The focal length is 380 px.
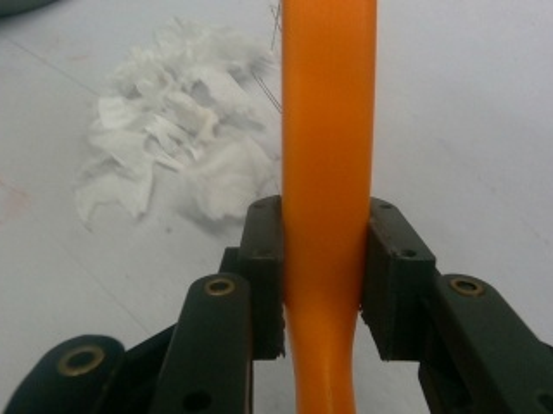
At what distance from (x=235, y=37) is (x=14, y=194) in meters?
0.193

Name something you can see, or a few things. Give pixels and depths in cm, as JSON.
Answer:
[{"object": "brush", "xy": [327, 111], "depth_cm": 8.5}]

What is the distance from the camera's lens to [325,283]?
91mm

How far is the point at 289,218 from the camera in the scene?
91mm

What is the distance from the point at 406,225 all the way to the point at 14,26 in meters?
0.436

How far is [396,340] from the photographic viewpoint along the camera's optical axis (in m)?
0.077

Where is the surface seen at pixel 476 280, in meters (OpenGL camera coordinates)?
(0.040, -0.015, -0.073)

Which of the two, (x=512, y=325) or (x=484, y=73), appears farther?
(x=484, y=73)

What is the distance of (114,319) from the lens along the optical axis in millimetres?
189

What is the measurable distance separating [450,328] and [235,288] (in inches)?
1.51

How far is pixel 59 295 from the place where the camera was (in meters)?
0.202

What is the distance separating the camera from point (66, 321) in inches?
7.63

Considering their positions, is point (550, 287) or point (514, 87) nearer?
point (550, 287)

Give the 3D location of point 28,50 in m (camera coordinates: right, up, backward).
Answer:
(-0.222, 0.141, -0.340)

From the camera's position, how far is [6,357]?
0.190m

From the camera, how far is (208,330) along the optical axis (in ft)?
0.196

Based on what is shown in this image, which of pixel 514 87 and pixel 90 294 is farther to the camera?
pixel 514 87

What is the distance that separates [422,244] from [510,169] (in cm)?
15.1
